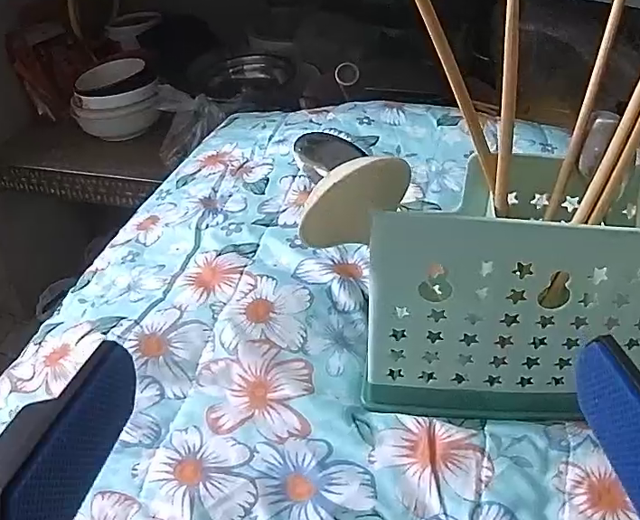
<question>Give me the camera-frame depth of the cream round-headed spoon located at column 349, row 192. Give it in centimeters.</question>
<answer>I'd estimate 23.0 cm.</answer>
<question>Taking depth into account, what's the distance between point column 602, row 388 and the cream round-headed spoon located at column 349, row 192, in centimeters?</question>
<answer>Estimated: 14.8 cm.</answer>
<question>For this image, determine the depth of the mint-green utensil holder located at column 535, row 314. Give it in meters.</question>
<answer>Approximately 0.264 m.</answer>
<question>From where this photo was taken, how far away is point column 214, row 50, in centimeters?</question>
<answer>That's 108.7 cm.</answer>
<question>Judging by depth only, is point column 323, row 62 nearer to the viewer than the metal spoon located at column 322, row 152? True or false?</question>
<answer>false</answer>
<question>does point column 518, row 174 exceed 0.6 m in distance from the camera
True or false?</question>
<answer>false</answer>
